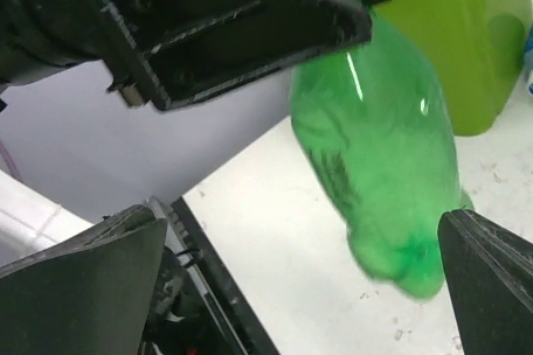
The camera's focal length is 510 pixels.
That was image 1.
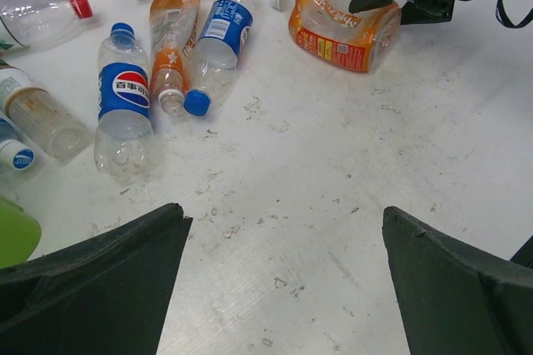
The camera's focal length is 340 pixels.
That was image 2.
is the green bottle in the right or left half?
left
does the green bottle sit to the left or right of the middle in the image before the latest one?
right
